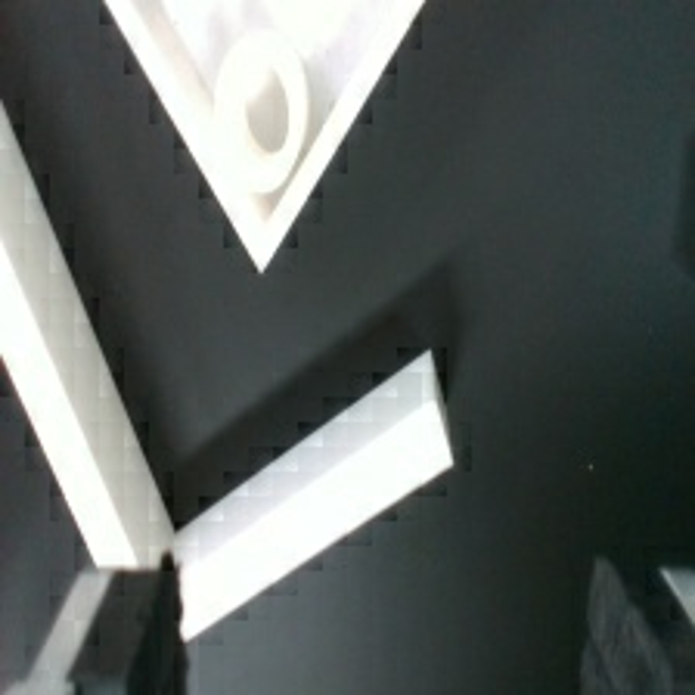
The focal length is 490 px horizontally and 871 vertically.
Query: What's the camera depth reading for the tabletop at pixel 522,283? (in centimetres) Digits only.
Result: 22.6
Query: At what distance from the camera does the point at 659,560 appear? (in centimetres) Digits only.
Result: 25.4
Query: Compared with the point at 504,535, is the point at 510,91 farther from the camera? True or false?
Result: false
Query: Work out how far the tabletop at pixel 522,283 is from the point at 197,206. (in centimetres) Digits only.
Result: 15.2
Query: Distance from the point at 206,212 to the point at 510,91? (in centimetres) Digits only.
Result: 13.8
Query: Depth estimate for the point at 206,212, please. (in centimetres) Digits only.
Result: 22.7
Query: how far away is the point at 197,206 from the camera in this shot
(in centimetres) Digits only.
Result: 22.6
